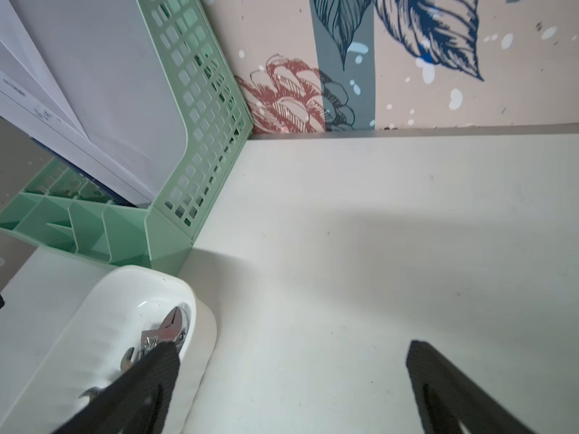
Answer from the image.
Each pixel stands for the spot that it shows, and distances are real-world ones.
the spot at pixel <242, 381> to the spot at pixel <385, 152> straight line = 33.8 cm.
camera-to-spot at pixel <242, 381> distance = 24.8 cm.
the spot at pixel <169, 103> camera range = 34.2 cm.
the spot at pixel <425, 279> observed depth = 25.2 cm.
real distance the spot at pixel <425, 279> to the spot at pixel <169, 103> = 38.4 cm.
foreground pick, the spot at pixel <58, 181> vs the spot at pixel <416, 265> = The spot at pixel <416, 265>.
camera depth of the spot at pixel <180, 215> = 33.6 cm.
